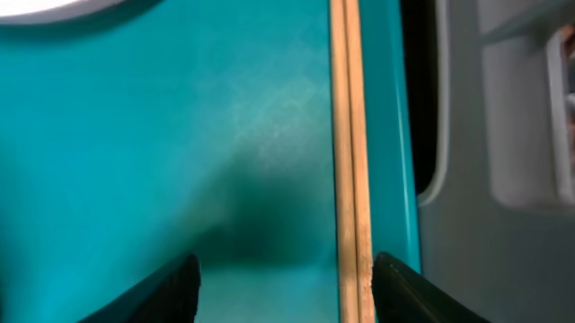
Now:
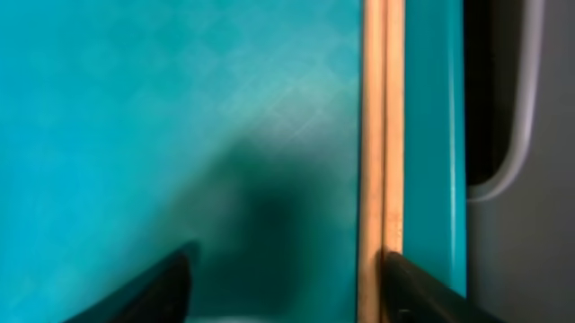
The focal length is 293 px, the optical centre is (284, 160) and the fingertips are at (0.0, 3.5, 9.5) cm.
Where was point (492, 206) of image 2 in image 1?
[429, 210]
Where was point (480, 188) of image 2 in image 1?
[420, 196]
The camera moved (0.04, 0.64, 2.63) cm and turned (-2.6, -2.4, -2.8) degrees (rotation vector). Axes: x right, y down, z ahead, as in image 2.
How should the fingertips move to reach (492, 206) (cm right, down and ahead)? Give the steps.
Same point in image 1: (429, 210)
Lens distortion: small
Without the rotation = (429, 210) rotated by (2.6, 2.4, 2.8) degrees = (441, 205)
Disparity in x = 441 - 492 = -51 px
Pixels from centre = 441 - 284 = 157 px
Depth = (focal length * move right - pixels from centre * move ahead) / disparity = (293 * 0.04 - 157 * 2.63) / (-51) = (11.72 - 412.91) / (-51) = -401.19 / (-51) = 7.9 cm
Right of the camera = (x - centre x) * depth / focal length = (492 - 284) * 7.9 / 293 = 5.6 cm
Down from the camera = (y - centre y) * depth / focal length = (206 - 160) * 7.9 / 293 = 1.2 cm
Offset = (right, down, depth) - fingertips = (5.6, 1.2, 7.9) - (0.0, 3.5, 9.5) = (5.6, -2.3, -1.6) cm
Would the fingertips close on that exact spot? no
